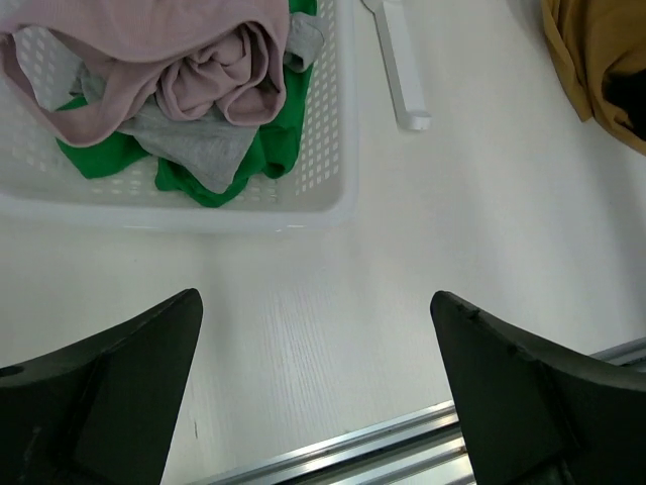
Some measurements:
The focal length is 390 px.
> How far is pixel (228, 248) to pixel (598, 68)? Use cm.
My estimate is 54.3 cm.
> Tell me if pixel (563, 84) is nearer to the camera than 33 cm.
Nope
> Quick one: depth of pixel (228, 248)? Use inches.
Approximately 15.0 in.
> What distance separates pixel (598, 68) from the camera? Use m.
It's about 0.527 m away.
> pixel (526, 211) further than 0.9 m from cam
Nope
